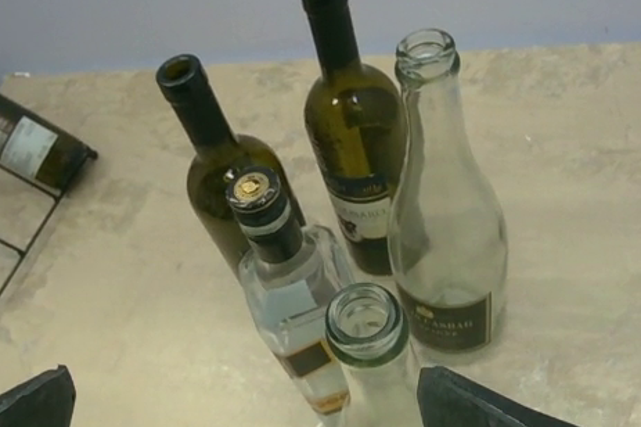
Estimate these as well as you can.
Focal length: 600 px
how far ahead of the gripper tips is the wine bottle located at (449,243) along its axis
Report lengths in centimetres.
19.5 centimetres forward.
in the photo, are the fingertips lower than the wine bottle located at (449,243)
Yes.
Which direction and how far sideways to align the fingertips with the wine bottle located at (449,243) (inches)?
Probably 5.2 inches right.
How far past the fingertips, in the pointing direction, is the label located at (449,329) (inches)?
Roughly 7.7 inches ahead of the tips.
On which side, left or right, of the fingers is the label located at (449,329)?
Pretty sure it's right.
